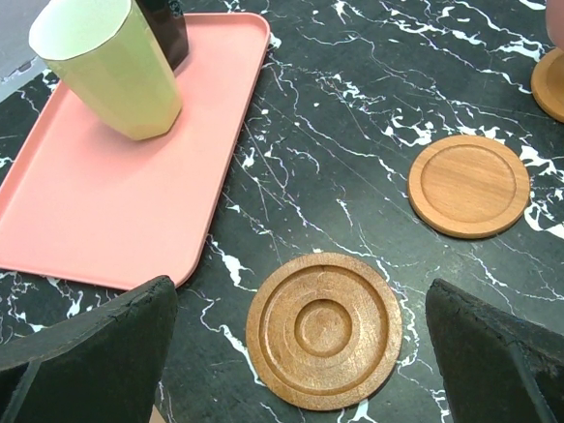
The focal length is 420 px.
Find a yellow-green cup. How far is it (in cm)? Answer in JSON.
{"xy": [93, 43], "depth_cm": 29.7}
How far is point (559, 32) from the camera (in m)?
0.299
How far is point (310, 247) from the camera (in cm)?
32.7
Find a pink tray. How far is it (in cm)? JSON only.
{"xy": [99, 215], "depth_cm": 37.2}
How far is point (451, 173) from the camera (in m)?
0.325
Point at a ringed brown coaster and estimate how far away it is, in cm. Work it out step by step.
Location: (324, 329)
Edges: (323, 253), (323, 409)
Size in the image = 409 − 253 = 156 px
Real size ≈ 10.7 cm
Depth = focal length × real size / size in the image = 420 × 10.7 / 156 = 28.8 cm
